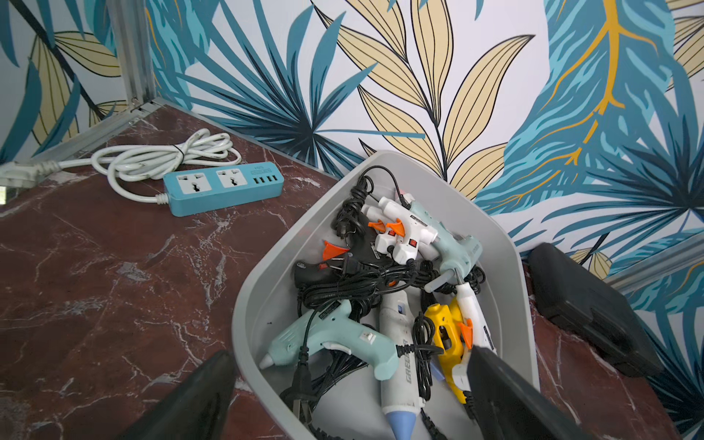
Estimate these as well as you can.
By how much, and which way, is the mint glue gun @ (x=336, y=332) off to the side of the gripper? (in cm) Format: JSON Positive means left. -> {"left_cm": 1.6}
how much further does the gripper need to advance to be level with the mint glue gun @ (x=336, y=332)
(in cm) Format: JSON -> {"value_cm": 11.9}
